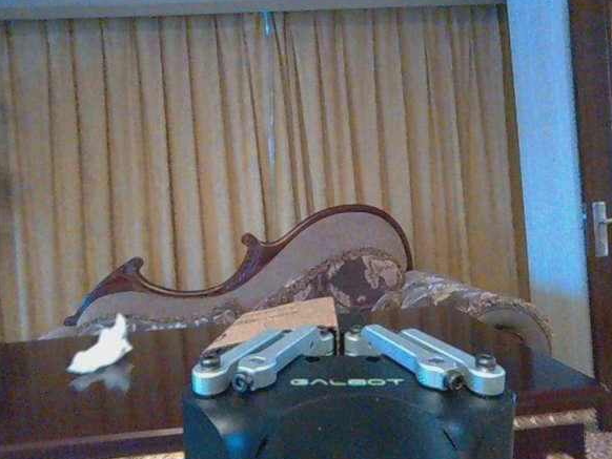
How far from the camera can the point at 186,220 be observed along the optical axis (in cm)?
254.7

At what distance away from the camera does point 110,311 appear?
1.931m

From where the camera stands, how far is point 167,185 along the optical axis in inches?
99.60

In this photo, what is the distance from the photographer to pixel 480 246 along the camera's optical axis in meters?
2.705

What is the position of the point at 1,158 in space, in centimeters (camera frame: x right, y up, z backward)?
(-182.3, 43.0, -247.6)

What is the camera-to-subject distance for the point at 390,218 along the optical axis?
6.913 feet

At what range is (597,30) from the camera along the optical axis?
174.6cm

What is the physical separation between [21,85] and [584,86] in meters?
3.027

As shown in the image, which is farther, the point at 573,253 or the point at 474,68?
the point at 474,68

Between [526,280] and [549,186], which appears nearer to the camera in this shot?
[549,186]

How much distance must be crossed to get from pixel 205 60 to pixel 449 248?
1.971 m

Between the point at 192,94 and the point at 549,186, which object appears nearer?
the point at 549,186

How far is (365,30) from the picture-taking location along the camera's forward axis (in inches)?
103.97

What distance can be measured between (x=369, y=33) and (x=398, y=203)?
112.1 cm

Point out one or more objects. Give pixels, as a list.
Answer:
- tan scrap (279, 321)

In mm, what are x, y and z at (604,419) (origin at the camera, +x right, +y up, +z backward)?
(1284, -821, -1743)

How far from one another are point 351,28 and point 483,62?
90.5cm

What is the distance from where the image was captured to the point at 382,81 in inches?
104.13
